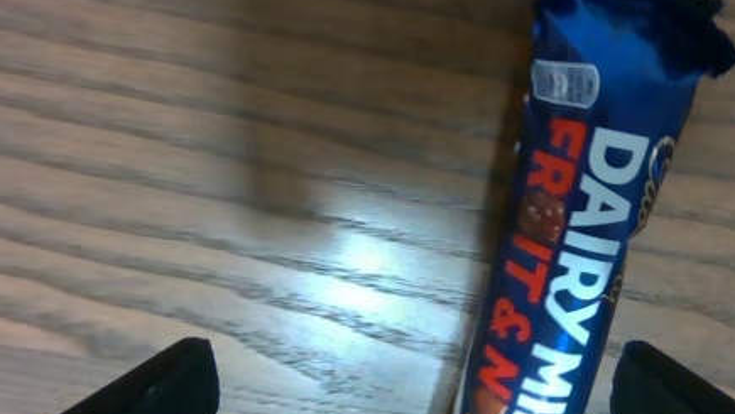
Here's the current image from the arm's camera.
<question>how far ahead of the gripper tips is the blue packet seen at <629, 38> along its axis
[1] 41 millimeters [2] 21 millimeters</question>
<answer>2</answer>
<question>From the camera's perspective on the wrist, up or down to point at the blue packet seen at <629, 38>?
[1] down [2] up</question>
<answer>2</answer>
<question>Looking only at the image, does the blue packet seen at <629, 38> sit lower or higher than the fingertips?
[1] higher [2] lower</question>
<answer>1</answer>
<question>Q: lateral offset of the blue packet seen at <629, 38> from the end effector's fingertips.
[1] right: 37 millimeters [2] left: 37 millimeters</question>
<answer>1</answer>
